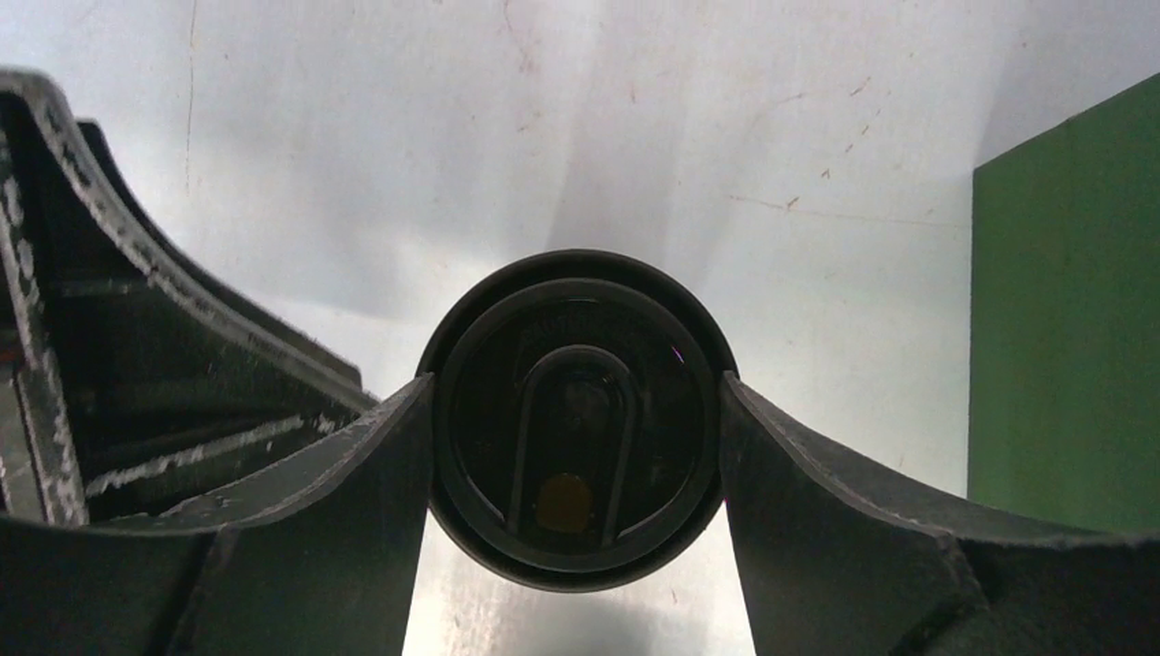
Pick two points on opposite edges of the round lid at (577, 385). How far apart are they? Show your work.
Physical size ~ 8.6 cm
Opposite edges: (577, 252), (577, 589)
Apparent size = 589 - 252 = 337 px
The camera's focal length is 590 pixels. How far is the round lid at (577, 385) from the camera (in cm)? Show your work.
Distance from the camera = focal length * physical size / apparent size = 590 * 8.6 / 337 = 15.1 cm
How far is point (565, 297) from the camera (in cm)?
14.1
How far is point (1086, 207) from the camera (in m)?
0.196
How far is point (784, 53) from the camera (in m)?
0.270
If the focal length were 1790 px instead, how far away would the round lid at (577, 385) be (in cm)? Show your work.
Distance from the camera = focal length * physical size / apparent size = 1790 * 8.6 / 337 = 45.7 cm
